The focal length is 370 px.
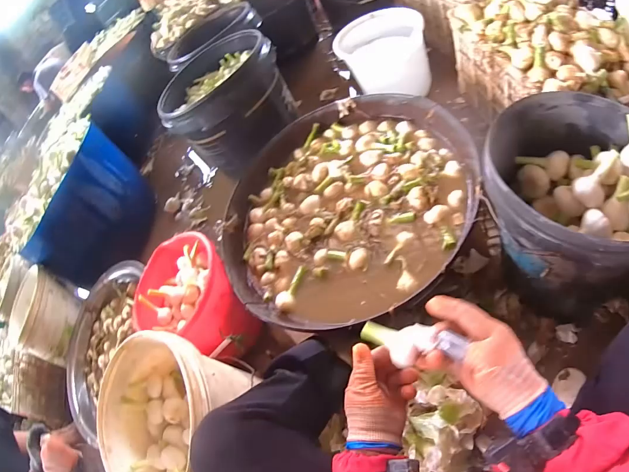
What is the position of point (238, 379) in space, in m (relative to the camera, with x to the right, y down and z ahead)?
(-0.153, 0.257, 0.635)

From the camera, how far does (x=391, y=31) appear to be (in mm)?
976

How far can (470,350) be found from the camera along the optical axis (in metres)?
0.33

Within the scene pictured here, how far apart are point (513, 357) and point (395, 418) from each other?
166 mm

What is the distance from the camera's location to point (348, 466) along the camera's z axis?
1.131 feet

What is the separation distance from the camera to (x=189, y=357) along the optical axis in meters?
0.51

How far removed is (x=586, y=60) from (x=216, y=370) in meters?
0.89

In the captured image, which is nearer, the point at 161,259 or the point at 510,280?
the point at 510,280

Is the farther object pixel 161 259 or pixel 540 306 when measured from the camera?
pixel 161 259

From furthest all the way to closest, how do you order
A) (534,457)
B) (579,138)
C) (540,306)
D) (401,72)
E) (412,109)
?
(401,72) → (412,109) → (540,306) → (579,138) → (534,457)

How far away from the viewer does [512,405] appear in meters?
0.30

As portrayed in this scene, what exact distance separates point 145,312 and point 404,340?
2.197 ft

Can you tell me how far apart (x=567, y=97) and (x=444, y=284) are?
469 mm

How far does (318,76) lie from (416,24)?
0.58m

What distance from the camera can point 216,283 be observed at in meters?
0.76

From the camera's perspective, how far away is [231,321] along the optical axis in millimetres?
790

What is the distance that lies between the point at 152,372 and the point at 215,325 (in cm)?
17.6

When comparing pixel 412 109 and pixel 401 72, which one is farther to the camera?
pixel 401 72

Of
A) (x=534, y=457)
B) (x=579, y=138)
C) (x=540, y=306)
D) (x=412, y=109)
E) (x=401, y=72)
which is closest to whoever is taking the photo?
(x=534, y=457)

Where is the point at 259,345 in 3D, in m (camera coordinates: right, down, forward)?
(-0.149, 0.269, 0.889)

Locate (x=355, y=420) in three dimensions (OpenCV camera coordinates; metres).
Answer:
(0.038, 0.214, 0.386)

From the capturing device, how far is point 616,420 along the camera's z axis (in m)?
0.22

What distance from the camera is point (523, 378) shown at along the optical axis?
0.946 feet
